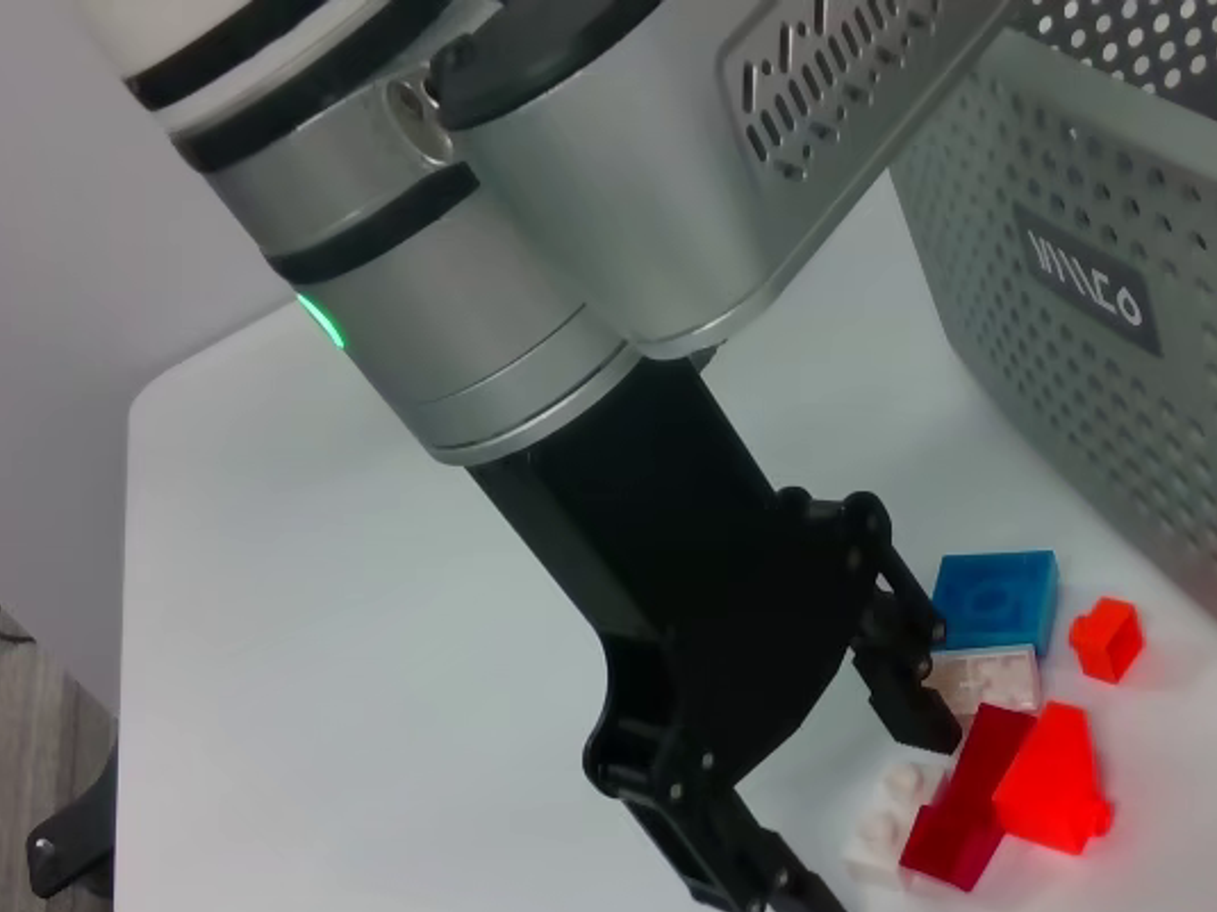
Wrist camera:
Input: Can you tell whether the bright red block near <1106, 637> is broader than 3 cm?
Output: nope
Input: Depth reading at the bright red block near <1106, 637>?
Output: 34.8 cm
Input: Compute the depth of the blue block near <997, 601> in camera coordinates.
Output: 37.7 cm
